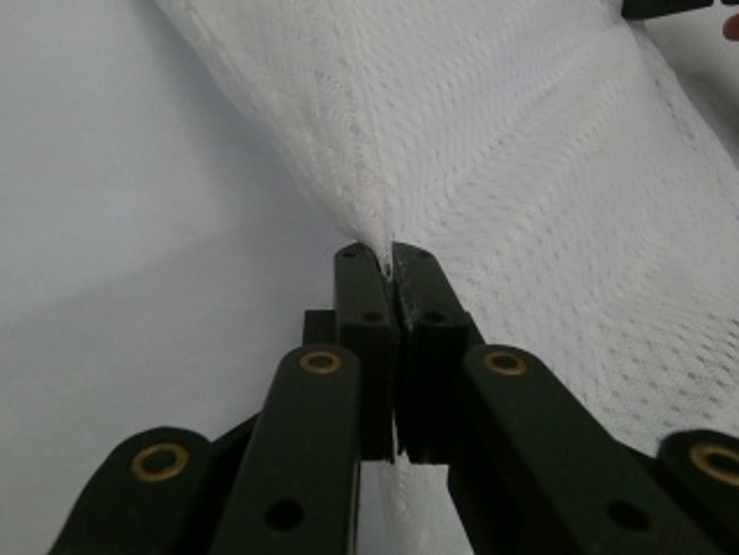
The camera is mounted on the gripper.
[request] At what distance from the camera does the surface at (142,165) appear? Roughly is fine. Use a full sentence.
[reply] The estimated depth of the surface at (142,165) from the camera is 12 cm.
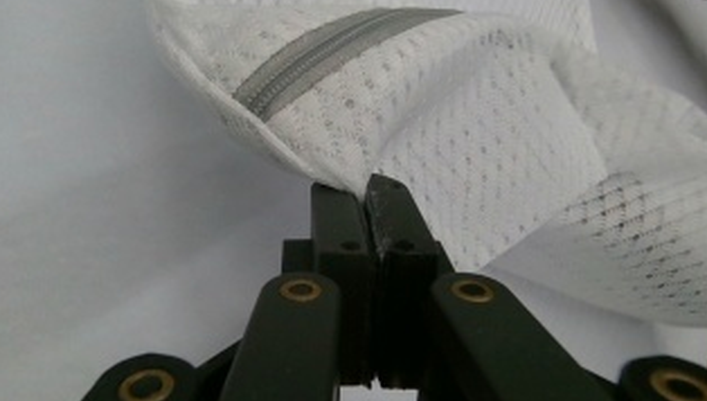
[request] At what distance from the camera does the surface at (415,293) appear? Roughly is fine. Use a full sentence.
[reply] The estimated depth of the surface at (415,293) from the camera is 9 cm.
